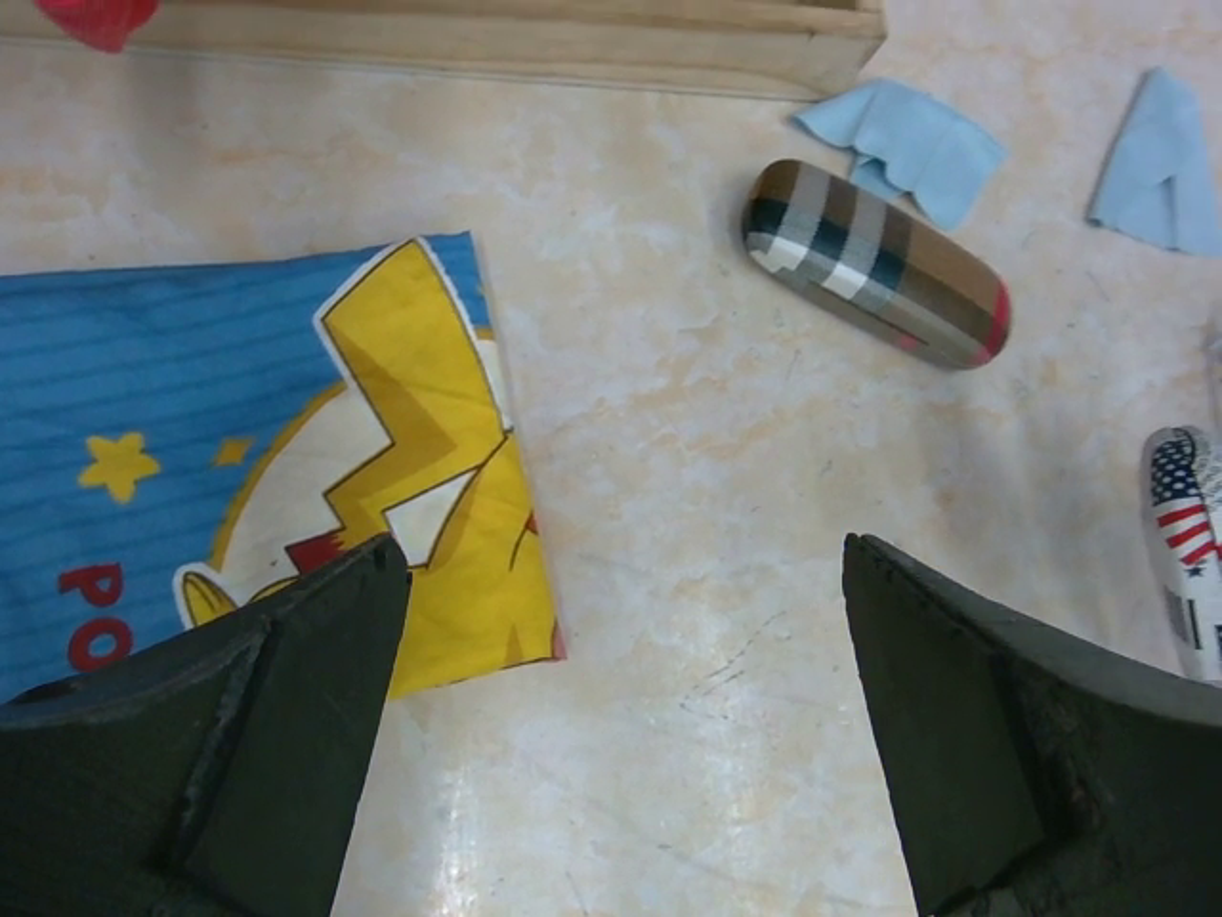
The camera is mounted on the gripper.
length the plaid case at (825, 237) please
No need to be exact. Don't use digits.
Fifteen centimetres
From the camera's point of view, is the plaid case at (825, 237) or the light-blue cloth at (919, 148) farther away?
The light-blue cloth
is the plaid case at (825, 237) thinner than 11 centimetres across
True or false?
True
